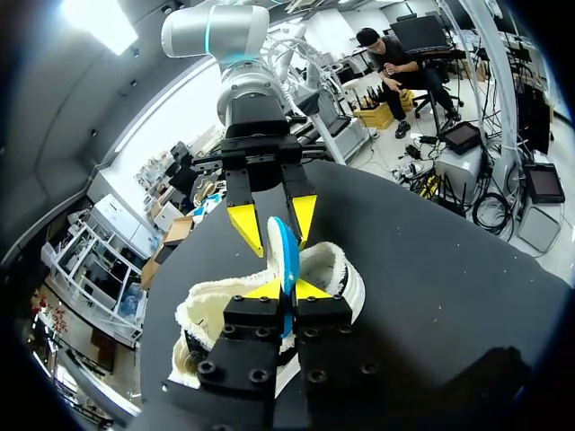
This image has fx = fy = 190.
Query: Is the separation between the shoe at (x=211, y=310) and the camera under 5.1 centimetres?
[1] Yes
[2] No
Result: [2] No
Query: For this image, determine the depth of the insole at (x=287, y=252).
[1] 10 centimetres
[2] 7 centimetres
[3] 25 centimetres
[4] 16 centimetres
Result: [1] 10 centimetres
Query: How much farther from the camera is point (x=214, y=311) than point (x=359, y=347)?
[1] 7 centimetres
[2] 4 centimetres
Result: [1] 7 centimetres
Query: Give the depth of point (x=262, y=85) relative to the camera.
[1] 15 centimetres
[2] 21 centimetres
Result: [2] 21 centimetres
Query: Is point (x=388, y=258) nearer to the camera than point (x=160, y=180), or the other way round?
[1] point (x=388, y=258)
[2] point (x=160, y=180)
Result: [1] point (x=388, y=258)
